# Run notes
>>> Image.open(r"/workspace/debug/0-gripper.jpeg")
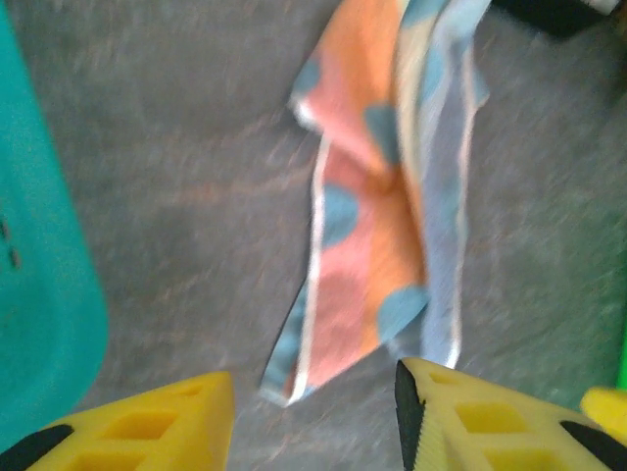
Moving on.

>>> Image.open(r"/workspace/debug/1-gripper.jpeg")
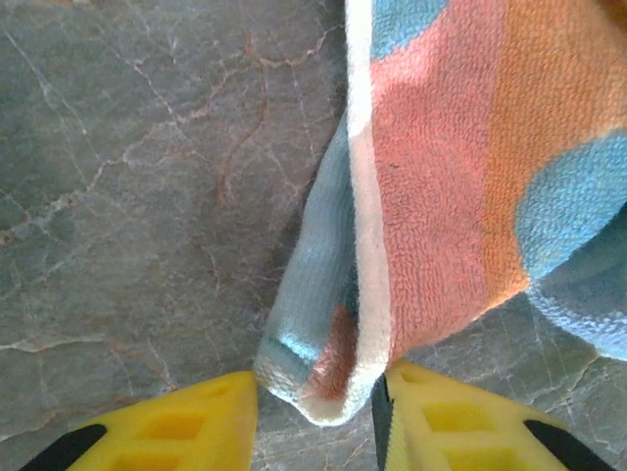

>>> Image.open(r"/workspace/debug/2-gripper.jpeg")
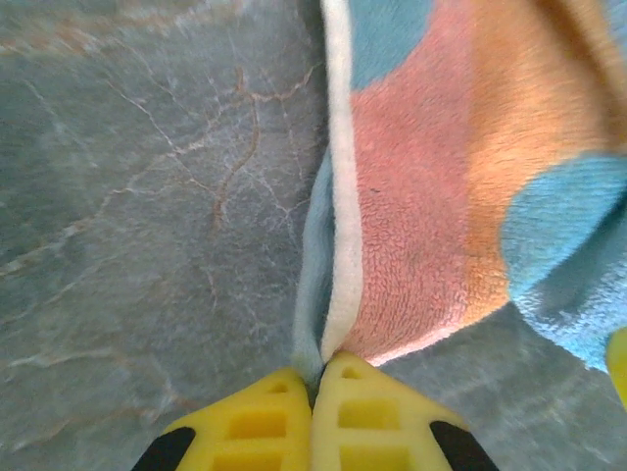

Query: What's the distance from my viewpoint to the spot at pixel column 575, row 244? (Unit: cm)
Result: 10.7
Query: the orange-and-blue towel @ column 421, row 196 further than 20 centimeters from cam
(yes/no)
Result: No.
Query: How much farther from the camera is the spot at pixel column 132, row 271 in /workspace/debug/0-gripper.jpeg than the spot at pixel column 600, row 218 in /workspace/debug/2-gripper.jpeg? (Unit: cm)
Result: 10.6
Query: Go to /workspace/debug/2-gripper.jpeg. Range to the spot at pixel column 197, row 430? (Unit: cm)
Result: 6.3
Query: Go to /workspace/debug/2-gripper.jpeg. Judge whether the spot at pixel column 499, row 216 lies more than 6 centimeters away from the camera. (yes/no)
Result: Yes.
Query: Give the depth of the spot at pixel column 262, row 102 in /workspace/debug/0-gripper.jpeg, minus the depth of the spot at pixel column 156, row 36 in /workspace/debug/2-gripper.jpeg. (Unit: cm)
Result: 13.1
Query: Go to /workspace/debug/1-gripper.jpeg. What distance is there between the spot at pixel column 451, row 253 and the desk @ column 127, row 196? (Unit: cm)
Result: 7.9
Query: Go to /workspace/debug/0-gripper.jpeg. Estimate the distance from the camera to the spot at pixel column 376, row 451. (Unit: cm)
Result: 26.7
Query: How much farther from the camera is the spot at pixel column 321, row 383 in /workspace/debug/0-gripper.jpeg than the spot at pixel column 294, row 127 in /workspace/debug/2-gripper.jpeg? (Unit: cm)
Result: 12.0
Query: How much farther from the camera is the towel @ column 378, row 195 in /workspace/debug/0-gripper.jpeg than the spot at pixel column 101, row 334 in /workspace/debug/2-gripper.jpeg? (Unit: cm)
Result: 14.4
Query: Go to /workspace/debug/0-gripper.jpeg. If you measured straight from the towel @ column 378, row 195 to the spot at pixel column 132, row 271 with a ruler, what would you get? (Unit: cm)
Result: 15.3
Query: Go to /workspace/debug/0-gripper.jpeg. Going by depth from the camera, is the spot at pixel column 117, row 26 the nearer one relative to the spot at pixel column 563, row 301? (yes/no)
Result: Yes.
